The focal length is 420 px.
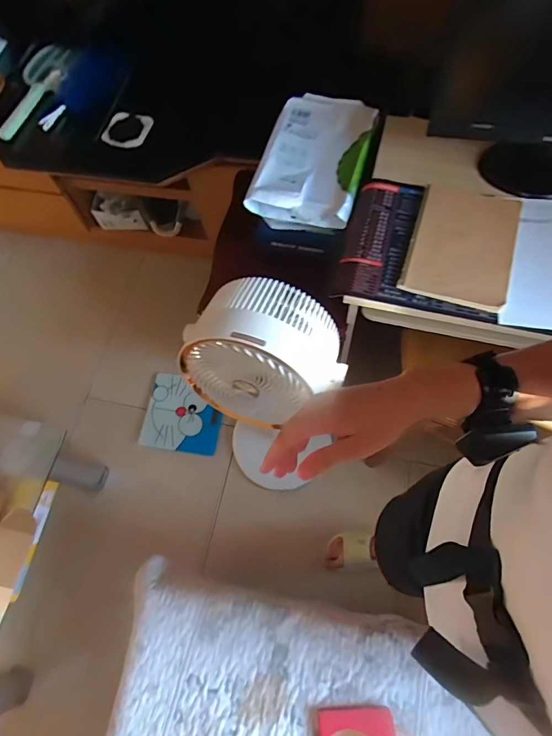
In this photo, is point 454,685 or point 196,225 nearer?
point 454,685

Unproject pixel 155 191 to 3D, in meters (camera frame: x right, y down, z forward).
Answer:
(-0.404, -0.594, 1.401)

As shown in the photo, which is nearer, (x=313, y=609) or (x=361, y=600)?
(x=313, y=609)

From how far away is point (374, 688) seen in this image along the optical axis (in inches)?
32.05

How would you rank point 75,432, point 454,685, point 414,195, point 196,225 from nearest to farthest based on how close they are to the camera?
point 454,685
point 414,195
point 75,432
point 196,225

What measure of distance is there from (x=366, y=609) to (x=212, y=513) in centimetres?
55.1

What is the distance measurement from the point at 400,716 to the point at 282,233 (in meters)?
1.02

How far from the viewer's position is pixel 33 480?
1.02 metres

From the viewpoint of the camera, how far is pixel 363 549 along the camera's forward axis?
1.23m

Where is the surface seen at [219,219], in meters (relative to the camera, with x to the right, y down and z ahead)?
(-0.195, -0.515, 1.445)

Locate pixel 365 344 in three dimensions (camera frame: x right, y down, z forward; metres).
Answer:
(0.240, -0.063, 1.119)

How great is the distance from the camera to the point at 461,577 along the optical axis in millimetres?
384

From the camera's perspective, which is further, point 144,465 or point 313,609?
point 144,465

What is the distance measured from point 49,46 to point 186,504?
153.8 centimetres

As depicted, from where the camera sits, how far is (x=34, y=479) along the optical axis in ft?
3.36

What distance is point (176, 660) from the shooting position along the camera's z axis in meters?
0.89

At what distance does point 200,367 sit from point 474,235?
22.90 inches

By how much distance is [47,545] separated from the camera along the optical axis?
1.26 metres

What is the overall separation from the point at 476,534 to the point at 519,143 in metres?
0.76

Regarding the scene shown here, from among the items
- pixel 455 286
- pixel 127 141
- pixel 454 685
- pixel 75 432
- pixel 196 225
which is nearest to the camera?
pixel 454 685

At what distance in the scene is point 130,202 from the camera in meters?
1.47

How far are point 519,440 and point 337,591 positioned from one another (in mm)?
1007

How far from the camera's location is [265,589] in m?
1.23
